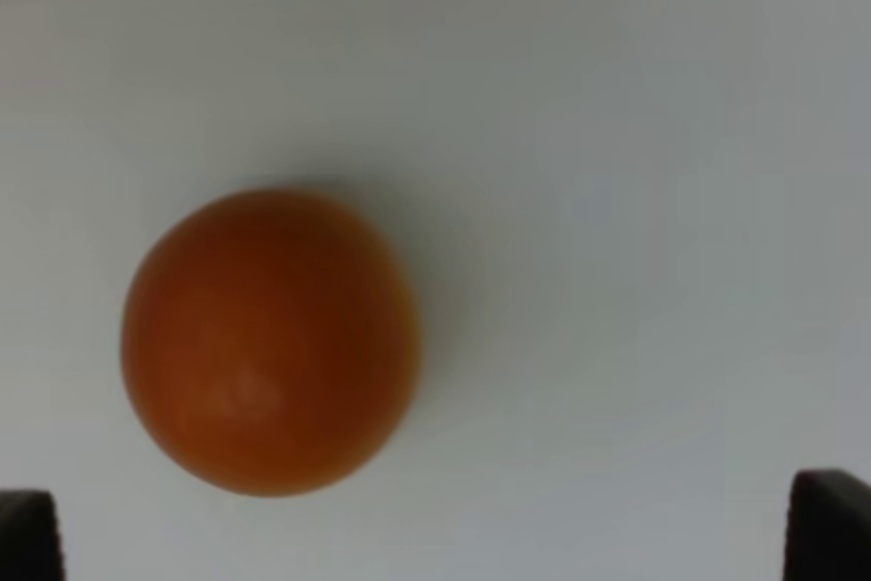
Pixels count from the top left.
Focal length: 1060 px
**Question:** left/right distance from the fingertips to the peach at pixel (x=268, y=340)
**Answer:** 2.7cm left, approximately.

